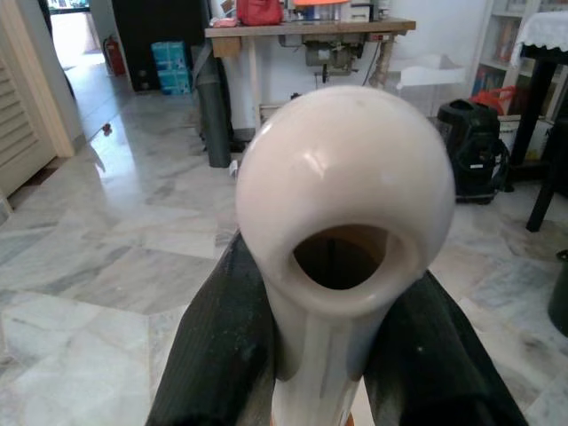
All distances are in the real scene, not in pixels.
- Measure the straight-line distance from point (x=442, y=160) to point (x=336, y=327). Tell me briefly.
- Straight line: 3.4 cm.
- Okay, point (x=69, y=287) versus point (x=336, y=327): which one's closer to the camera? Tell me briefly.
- It's point (x=336, y=327).
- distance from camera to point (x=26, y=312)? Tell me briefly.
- The camera is 115.8 cm from point (x=26, y=312).
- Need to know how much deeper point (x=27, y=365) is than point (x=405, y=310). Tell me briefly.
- The gap is 92.9 cm.
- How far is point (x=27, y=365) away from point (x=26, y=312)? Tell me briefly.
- The distance is about 22.2 cm.
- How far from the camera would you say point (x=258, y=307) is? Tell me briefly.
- Estimated at 6.5 cm.
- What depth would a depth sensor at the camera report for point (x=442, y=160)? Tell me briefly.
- Point (x=442, y=160) sits about 6.3 cm away.
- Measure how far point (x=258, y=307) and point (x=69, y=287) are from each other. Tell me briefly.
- It comes to 143.0 cm.
